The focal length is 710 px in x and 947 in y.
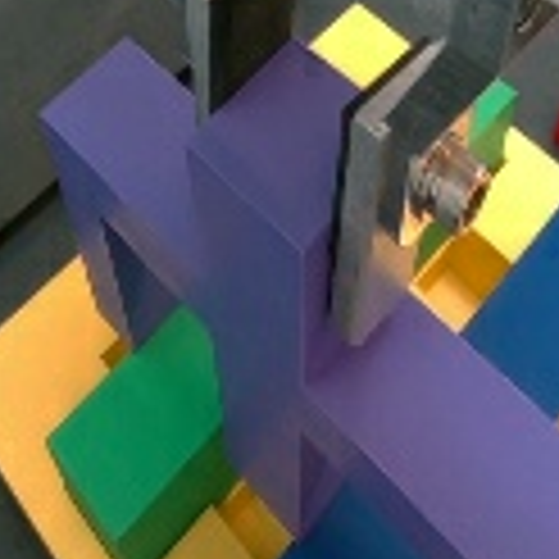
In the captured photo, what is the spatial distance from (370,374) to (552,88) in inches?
11.93

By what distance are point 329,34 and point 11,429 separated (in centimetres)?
19.8

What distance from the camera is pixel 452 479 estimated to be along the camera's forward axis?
5.53 inches

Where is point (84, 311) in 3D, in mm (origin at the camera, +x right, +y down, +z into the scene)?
(-76, 9, 273)

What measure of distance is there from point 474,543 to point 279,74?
3.10 inches

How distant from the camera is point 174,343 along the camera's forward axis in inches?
9.21

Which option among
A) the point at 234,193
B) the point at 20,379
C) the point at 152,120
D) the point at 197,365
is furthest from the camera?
the point at 20,379

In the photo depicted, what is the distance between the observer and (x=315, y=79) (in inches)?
5.73

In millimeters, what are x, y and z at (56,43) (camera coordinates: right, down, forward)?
(-113, -89, 366)

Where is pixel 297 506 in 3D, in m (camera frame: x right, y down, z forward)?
(0.005, 0.046, 0.189)

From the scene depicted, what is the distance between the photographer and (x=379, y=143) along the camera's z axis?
110 millimetres

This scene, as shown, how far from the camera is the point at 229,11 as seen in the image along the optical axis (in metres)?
0.13

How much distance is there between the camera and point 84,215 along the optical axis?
0.674 ft

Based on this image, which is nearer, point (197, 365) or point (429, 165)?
point (429, 165)

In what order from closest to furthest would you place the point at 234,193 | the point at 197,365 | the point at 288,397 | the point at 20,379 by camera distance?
the point at 234,193, the point at 288,397, the point at 197,365, the point at 20,379

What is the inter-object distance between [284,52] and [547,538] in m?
0.09

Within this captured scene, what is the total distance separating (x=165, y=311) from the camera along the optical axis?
0.774 feet

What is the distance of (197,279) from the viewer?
0.549 feet

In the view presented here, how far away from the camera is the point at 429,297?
0.30 meters

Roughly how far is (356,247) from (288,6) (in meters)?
0.04

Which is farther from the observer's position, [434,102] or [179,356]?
[179,356]

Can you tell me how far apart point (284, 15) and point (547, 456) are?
3.32 inches

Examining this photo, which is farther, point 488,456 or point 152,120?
point 152,120
